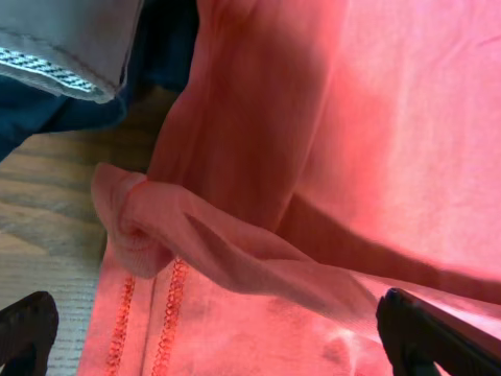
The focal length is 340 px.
1. What's the depth of the grey garment at (54, 43) in this frame in inches?
2.5 inches
2. What left-right and up-down translation of the end effector aligns it with the grey garment at (54, 43), leaving depth alone in inches?
Left by 1.2 inches, then up by 2.7 inches
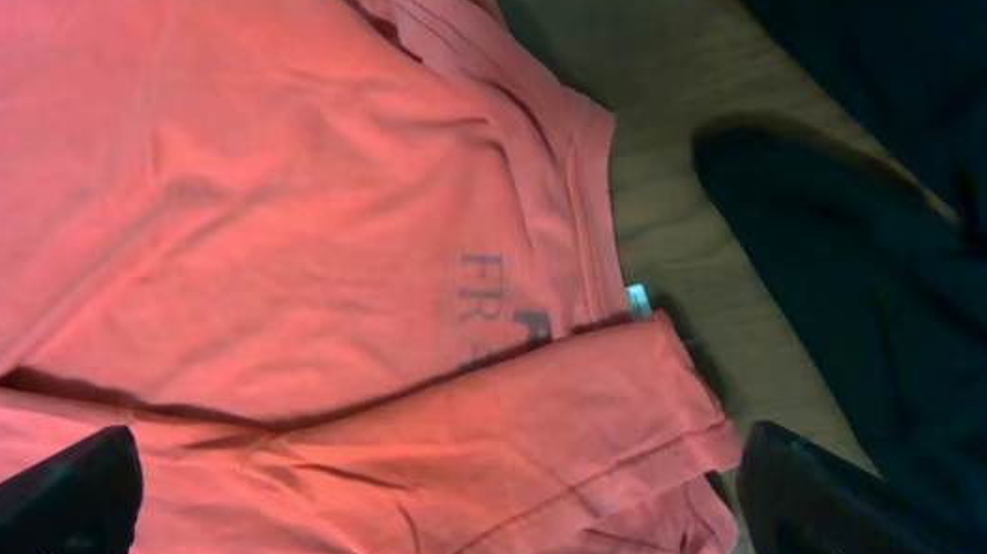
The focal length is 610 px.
3. What's the depth of the black garment at (913, 317) in this frame in inches?
10.9 inches
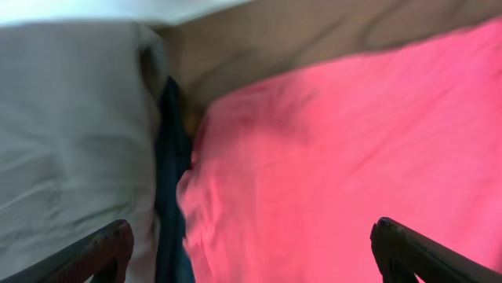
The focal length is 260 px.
4. What's the depth of the grey garment at (79, 115) in this frame in inches?
6.9 inches
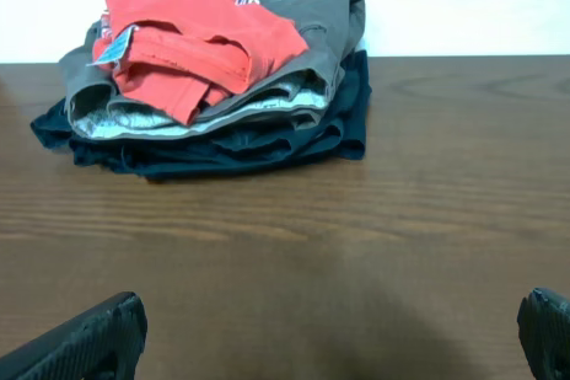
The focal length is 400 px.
5. What's the depth of the small tag at (113, 53) in this frame in inches?
11.4 inches
